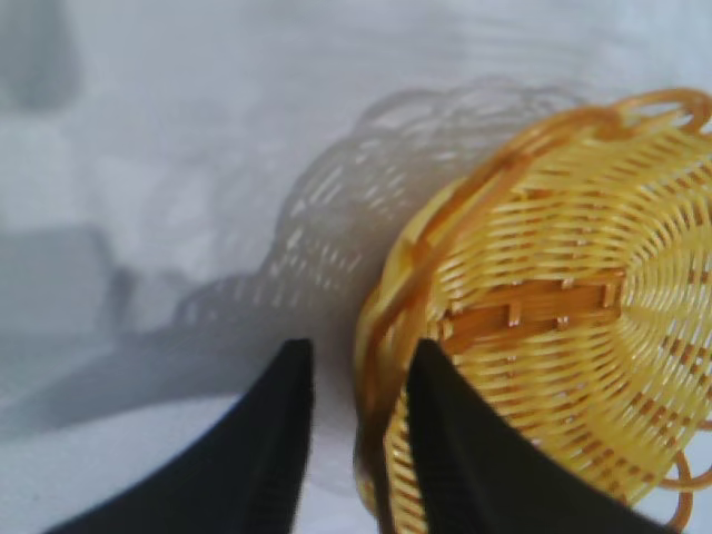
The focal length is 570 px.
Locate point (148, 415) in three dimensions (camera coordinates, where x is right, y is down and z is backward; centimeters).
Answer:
(-4.8, 3.7, -12.9)

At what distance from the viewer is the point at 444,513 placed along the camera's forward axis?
89 mm

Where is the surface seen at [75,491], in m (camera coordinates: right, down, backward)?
(-0.061, 0.051, -0.123)

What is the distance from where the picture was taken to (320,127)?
0.141 m

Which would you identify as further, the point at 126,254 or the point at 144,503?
the point at 126,254

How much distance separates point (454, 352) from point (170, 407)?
0.079 meters

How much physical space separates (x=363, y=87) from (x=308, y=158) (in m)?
0.024

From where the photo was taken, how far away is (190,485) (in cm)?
7.0

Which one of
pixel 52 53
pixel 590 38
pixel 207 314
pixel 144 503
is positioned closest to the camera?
pixel 144 503

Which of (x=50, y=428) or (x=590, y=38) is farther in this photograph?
(x=590, y=38)

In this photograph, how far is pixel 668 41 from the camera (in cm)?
22.2

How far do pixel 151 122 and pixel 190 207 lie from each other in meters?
0.019

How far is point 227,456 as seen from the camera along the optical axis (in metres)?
0.078

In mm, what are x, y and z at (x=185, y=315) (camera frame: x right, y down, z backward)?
(-40, 14, -131)

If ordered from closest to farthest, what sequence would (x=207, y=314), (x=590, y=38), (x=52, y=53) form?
1. (x=52, y=53)
2. (x=207, y=314)
3. (x=590, y=38)

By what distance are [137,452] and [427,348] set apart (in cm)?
7.0

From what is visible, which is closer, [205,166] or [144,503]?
[144,503]

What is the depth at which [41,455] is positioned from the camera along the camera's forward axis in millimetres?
118

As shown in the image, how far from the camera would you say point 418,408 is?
0.110 m

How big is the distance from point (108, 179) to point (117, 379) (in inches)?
1.68

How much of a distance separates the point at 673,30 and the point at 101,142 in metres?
0.212

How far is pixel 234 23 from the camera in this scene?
0.411ft

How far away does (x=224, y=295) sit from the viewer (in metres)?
0.135
